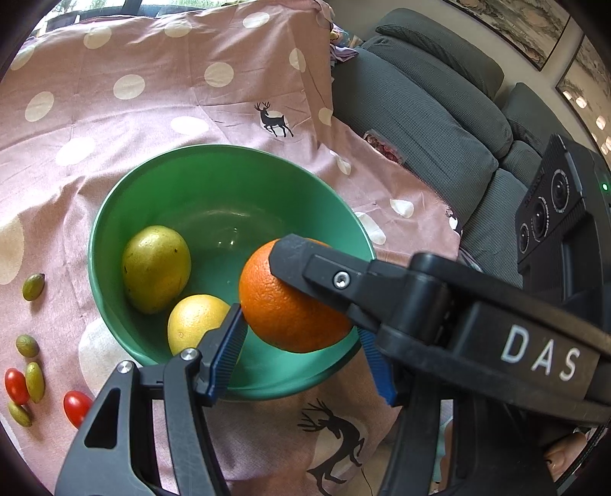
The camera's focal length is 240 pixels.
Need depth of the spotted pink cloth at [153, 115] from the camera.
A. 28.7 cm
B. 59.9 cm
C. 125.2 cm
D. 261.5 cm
A
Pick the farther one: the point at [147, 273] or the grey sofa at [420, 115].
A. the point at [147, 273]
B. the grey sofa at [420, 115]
B
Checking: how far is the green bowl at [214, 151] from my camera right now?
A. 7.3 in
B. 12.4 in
A
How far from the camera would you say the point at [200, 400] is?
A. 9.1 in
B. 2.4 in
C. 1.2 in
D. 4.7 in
B
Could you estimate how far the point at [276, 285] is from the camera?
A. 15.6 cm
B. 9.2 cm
B
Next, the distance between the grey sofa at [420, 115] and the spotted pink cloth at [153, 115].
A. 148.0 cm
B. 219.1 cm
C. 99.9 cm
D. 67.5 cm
D
